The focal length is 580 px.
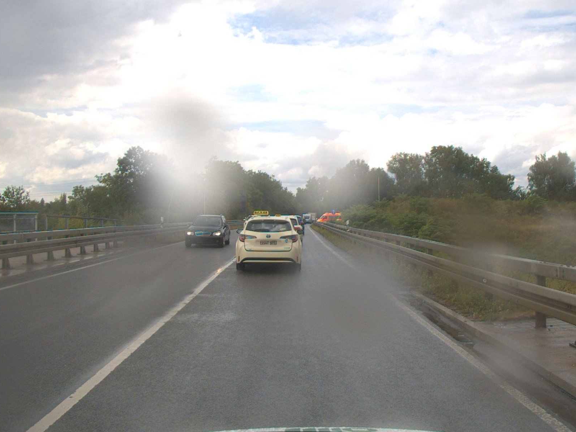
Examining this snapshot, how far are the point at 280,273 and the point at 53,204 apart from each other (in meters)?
71.8

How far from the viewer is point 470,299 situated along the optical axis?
10077 mm

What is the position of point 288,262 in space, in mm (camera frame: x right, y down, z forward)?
(15, 1131, 14695)

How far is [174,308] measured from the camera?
9749 millimetres

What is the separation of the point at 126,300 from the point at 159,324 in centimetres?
240

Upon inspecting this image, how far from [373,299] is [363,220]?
4552cm

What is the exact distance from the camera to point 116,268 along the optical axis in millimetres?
16308

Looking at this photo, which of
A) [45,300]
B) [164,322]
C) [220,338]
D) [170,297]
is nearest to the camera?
[220,338]

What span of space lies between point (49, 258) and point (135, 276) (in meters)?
4.02

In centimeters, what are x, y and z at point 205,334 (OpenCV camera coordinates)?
(-106, 146, 757)

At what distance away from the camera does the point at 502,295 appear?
27.0 feet

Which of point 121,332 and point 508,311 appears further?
point 508,311

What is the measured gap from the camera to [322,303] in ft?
33.8

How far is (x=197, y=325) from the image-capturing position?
807 centimetres

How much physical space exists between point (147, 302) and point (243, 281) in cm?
361

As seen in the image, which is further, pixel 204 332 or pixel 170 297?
pixel 170 297

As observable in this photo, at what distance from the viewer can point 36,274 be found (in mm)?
14028

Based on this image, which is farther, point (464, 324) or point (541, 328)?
point (464, 324)

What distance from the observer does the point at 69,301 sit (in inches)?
405

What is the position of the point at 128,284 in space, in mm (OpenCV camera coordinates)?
(-3438, 1398, 12606)

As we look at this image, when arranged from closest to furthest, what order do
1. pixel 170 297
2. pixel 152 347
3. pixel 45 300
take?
pixel 152 347, pixel 45 300, pixel 170 297

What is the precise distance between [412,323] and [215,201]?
6801 cm

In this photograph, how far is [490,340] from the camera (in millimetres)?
7350
